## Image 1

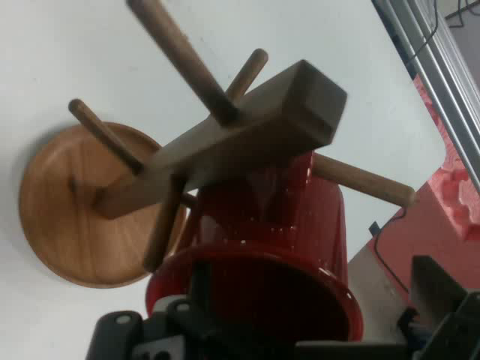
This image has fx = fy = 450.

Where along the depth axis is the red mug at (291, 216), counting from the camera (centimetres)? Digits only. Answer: 20.4
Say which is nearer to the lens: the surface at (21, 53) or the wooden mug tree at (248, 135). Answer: wooden mug tree at (248, 135)
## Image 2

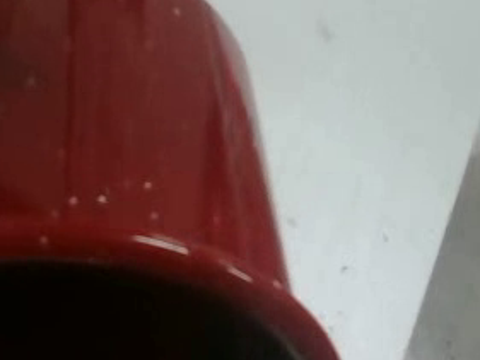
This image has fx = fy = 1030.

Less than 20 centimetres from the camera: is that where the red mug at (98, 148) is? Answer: Yes.
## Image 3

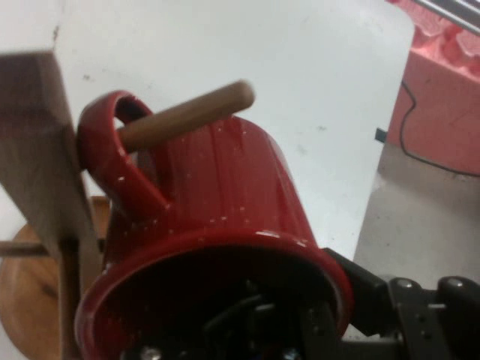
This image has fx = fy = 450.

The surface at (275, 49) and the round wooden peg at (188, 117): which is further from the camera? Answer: surface at (275, 49)
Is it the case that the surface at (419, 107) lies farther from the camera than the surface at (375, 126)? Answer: Yes.
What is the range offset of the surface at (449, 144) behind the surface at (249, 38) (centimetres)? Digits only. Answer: 64.1
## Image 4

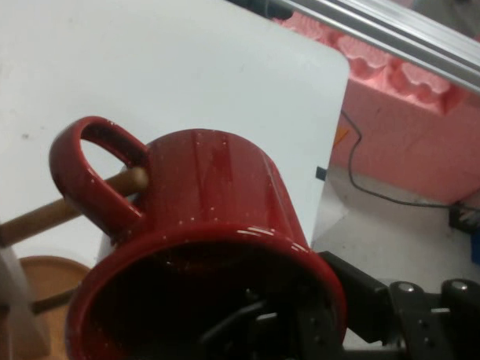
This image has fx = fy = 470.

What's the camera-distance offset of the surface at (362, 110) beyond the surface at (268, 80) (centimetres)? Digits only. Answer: 47.0
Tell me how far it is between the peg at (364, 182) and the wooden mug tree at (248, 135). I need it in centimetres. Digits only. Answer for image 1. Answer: 5.7
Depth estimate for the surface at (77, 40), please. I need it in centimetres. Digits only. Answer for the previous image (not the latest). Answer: 48.2
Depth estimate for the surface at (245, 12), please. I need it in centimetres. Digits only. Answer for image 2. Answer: 48.1
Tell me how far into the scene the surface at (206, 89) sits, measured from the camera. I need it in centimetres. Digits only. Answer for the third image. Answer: 50.2
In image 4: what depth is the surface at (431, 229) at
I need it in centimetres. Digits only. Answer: 128.6
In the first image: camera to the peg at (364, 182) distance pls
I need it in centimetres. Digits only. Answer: 19.0
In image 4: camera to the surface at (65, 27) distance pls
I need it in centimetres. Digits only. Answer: 57.3
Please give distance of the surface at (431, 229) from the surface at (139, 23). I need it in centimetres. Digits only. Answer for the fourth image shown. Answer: 99.3
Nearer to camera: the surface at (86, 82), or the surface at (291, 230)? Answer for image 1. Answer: surface at (291, 230)
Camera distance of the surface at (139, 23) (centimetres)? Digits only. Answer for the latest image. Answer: 60.5
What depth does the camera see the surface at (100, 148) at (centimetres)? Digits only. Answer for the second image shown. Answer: 15.6
